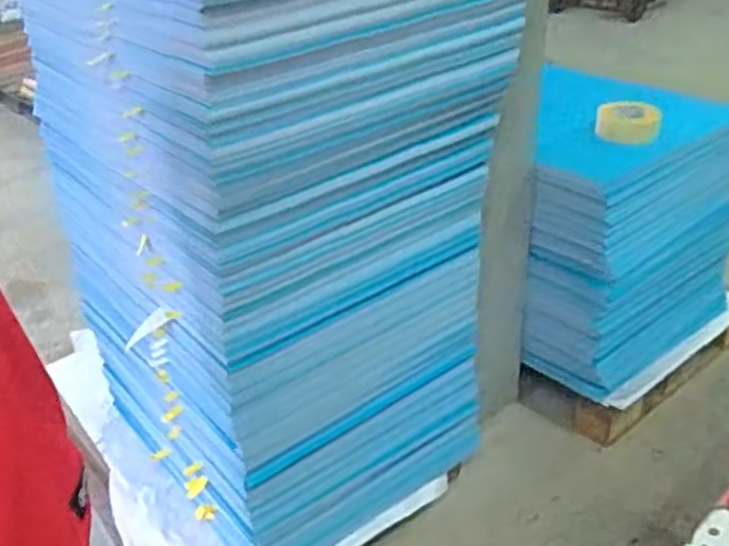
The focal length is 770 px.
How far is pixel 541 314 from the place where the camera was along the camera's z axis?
1920 mm

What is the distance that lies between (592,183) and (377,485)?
799 millimetres

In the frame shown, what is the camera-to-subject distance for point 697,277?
6.550 feet

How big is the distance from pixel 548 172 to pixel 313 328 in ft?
2.44

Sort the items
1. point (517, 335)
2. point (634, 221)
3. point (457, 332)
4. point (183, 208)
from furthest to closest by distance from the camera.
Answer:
point (517, 335) > point (634, 221) > point (457, 332) > point (183, 208)

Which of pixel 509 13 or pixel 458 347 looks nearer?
pixel 509 13

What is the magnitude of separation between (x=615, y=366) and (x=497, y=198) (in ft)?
1.65

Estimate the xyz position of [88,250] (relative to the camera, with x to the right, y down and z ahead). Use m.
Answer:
(-0.586, -0.047, 1.587)

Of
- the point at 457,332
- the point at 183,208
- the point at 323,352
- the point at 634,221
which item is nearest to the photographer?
the point at 183,208

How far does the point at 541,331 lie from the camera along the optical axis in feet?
6.35

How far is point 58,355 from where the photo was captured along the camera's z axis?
6.993 feet

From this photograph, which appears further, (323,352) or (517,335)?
(517,335)

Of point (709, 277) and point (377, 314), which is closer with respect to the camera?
point (377, 314)

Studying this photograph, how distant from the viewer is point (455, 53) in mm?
1217

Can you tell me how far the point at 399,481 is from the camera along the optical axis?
1.63m

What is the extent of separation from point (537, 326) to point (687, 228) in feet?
1.35

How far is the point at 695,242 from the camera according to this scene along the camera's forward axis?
6.374ft

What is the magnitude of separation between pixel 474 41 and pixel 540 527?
110.1 centimetres

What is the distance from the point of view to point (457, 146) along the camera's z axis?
133.8 cm

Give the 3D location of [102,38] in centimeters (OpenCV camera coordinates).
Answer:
(-39.1, -35.0, 110.4)

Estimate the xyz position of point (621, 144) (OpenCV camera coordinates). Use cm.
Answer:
(58.9, -29.9, 183.4)

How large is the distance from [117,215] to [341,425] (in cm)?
57.1

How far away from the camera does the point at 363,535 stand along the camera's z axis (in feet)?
5.28
